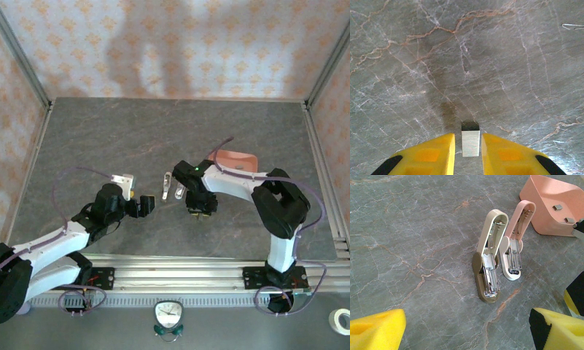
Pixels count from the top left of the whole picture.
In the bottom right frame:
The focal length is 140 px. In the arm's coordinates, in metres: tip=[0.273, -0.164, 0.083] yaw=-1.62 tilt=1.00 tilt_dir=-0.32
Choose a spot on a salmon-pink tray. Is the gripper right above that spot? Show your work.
Salmon-pink tray: pixel (547, 211)
Spot straight below the gripper: (442, 325)
Offset right in the picture ≈ 0.163 m
Offset up in the picture ≈ 0.184 m
Picture right, in the arm's axes = (cos(yaw), sin(yaw)) = (cos(-1.62), sin(-1.62)) = (-0.049, -0.999)
Picture up, in the arm's axes = (-sin(yaw), cos(yaw)) = (0.999, -0.049)
Move = offset right * picture right + offset up * picture up = 0.163 * (-0.049, -0.999) + 0.184 * (0.999, -0.049) = (0.176, -0.172) m
Target = tip + move = (0.273, -0.164) + (0.176, -0.172) = (0.449, -0.336) m
Distance to move = sqrt(0.176^2 + (-0.172)^2) = 0.246 m
Lined up (within 0.02 m)? 0.246 >= 0.02, so no
